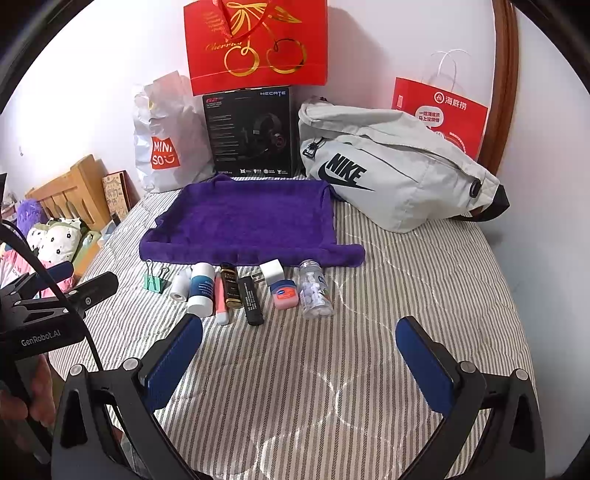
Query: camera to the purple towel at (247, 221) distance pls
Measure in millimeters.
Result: The purple towel at (247, 221) lies at roughly 427 mm from the camera.
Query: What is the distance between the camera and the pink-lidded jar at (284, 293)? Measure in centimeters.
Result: From where the picture was taken, the pink-lidded jar at (284, 293) is about 29.8 cm away.
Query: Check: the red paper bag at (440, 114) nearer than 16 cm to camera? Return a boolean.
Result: False
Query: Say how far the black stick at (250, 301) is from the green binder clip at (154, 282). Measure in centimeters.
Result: The green binder clip at (154, 282) lies at a distance from the black stick at (250, 301) of about 17.3 cm.
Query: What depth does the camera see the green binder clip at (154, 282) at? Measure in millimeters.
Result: From where the picture was taken, the green binder clip at (154, 282) is about 313 mm away.
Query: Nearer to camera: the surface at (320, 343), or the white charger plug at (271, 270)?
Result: In this photo, of the surface at (320, 343) and the white charger plug at (271, 270), the one closer to the camera is the surface at (320, 343).
